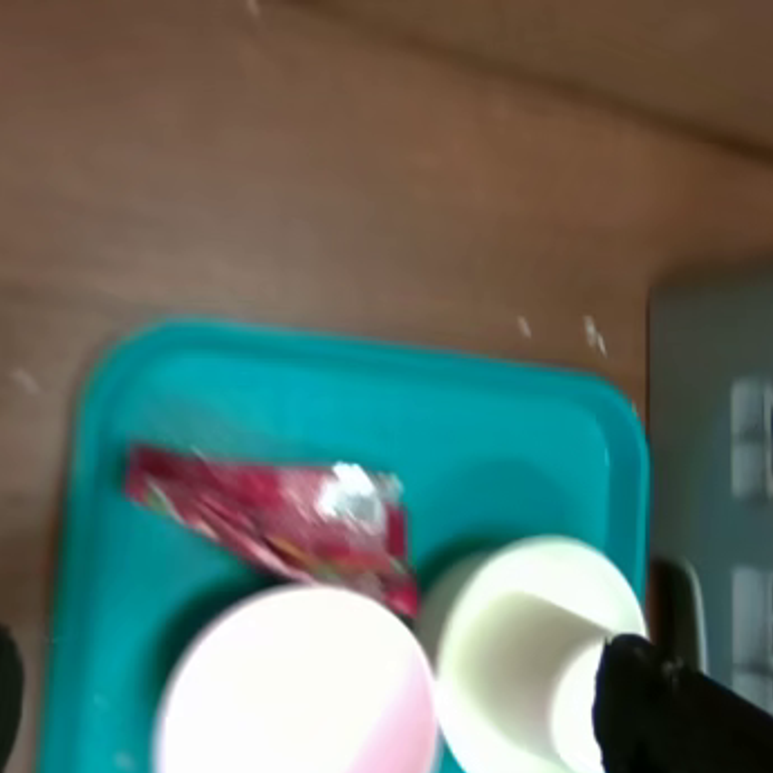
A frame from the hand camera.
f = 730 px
From the end effector fingertips to the small red wrapper at pixel [312, 523] it is 0.234 m.
